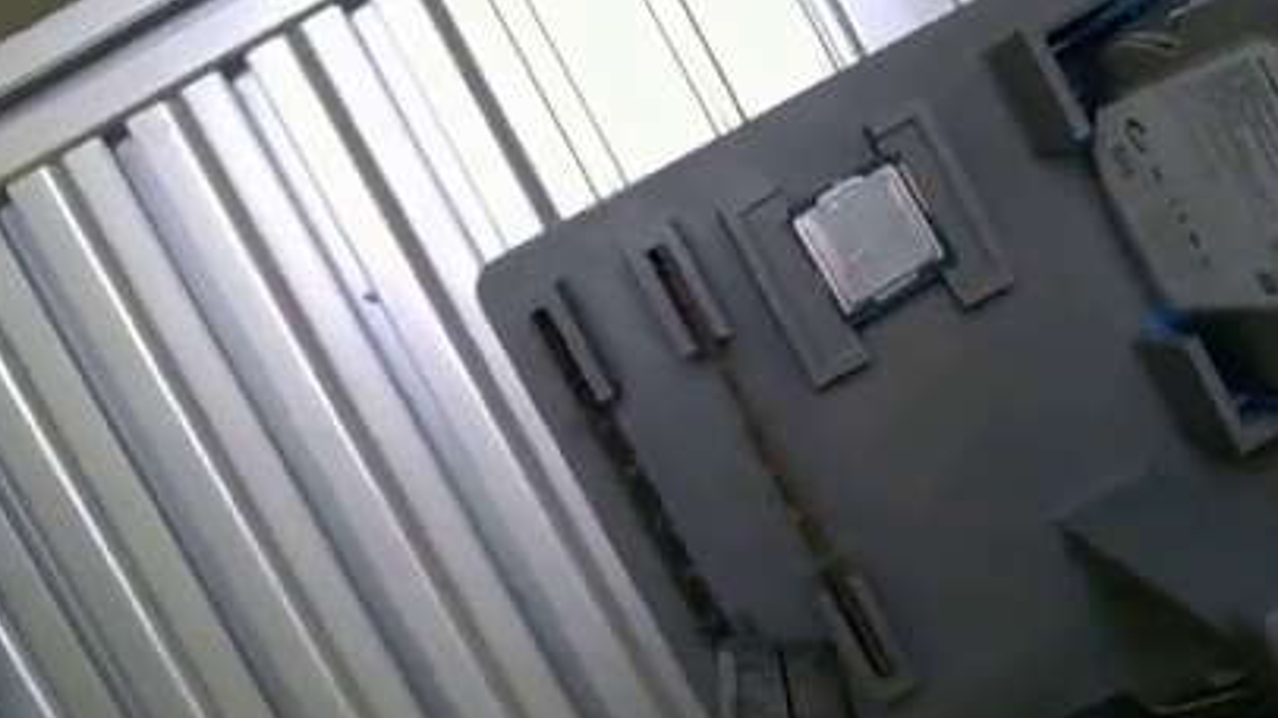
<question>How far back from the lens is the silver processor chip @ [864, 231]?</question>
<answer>about 34.3 cm</answer>
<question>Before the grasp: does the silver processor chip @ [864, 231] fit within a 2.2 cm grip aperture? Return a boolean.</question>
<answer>false</answer>
